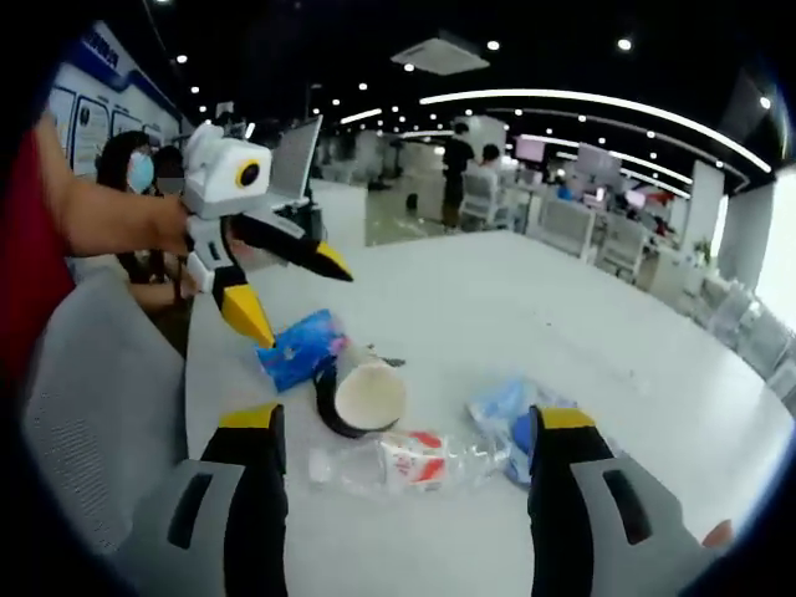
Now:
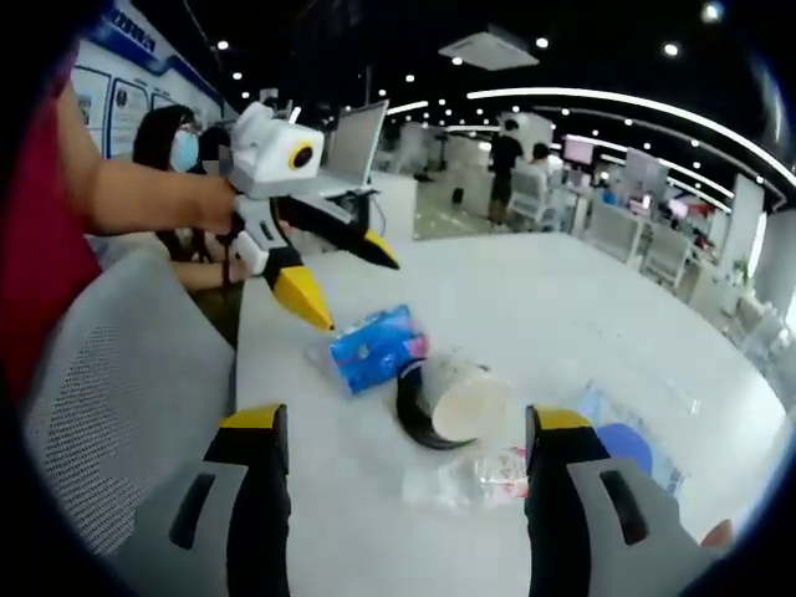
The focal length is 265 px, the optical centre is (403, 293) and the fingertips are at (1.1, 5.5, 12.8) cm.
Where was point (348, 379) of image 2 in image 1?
[274, 379]
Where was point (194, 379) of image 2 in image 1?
[148, 388]
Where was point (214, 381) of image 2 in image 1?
[165, 389]
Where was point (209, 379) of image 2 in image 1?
[161, 388]
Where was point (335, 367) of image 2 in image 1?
[262, 368]
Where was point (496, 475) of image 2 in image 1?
[391, 458]
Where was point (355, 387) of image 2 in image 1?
[280, 385]
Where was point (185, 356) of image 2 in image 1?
[142, 366]
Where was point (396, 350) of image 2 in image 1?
[318, 350]
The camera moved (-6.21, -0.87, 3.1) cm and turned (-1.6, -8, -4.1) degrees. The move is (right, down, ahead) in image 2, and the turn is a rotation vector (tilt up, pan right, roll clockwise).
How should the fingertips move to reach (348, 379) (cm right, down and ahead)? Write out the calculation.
Match in image 1: (274, 379)
Lens distortion: too large to triangulate
Depth ≈ 27.0 cm
Right of the camera ≈ -6.0 cm
Down from the camera ≈ 9.2 cm
From the fingertips = (right, down, depth) − fingertips = (-6.0, 9.2, 27.0) − (1.1, 5.5, 12.8) = (-7.1, 3.7, 14.2) cm
If I closed now, would that point be between the fingertips? no
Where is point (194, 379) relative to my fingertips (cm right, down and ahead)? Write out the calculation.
Match in image 1: (148, 388)
Lens distortion: too large to triangulate
Depth ≈ 21.0 cm
Right of the camera ≈ -22.8 cm
Down from the camera ≈ 9.4 cm
From the fingertips = (right, down, depth) − fingertips = (-22.8, 9.4, 21.0) − (1.1, 5.5, 12.8) = (-23.9, 3.9, 8.2) cm
If I closed now, would that point be between the fingertips? no
